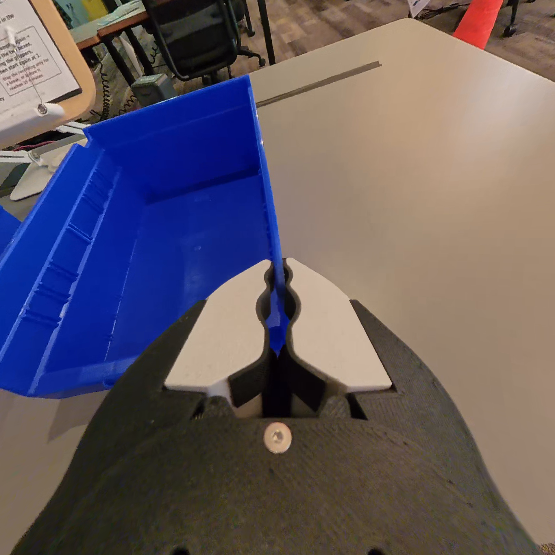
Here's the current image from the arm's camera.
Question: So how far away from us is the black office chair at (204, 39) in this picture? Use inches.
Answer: 61.7 inches.

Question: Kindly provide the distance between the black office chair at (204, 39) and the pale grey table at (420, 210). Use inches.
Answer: 83.7 inches.

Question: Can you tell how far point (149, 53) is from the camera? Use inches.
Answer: 111.4 inches.

